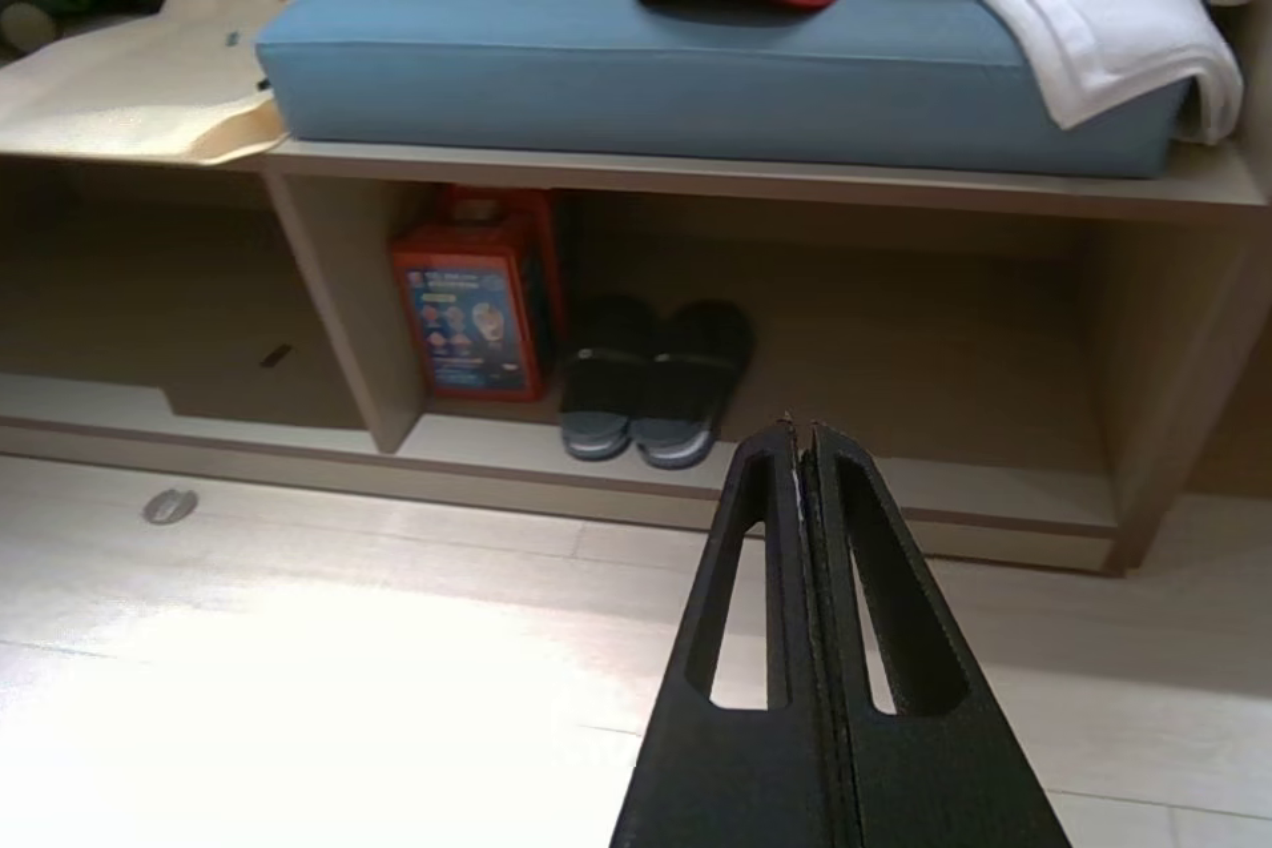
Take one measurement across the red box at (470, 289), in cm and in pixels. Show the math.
Actual span: about 19.7 cm
Opposite edges: (461, 223), (487, 397)
Apparent span = sqrt((487 - 461)^2 + (397 - 223)^2) = 176 px
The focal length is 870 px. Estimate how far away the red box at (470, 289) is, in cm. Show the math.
Depth = focal length * actual span / apparent span = 870 * 19.7 / 176 = 97.4 cm
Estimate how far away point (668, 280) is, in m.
1.194
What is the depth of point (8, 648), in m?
0.893
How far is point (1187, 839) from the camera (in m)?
0.737
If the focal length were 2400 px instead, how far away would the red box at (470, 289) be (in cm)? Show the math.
Depth = focal length * actual span / apparent span = 2400 * 19.7 / 176 = 268.6 cm
